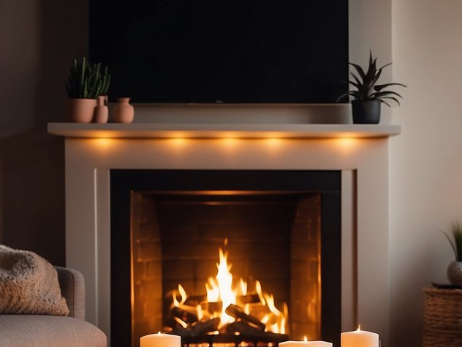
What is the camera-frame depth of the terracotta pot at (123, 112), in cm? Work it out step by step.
Edges: (124, 97), (124, 124)
Actual size parallel to the image plane ≈ 10.9 cm
Apparent size = 124 − 97 = 27 px
Focal length ≈ 890 px
Depth = focal length × actual size ÷ apparent size = 890 × 10.9 ÷ 27 = 359.3 cm
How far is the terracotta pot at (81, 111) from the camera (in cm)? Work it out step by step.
Edges: (69, 104), (97, 104)
Actual size parallel to the image plane ≈ 11.4 cm
Apparent size = 97 − 69 = 28 px
Depth = focal length × actual size ÷ apparent size = 890 × 11.4 ÷ 28 = 362.4 cm
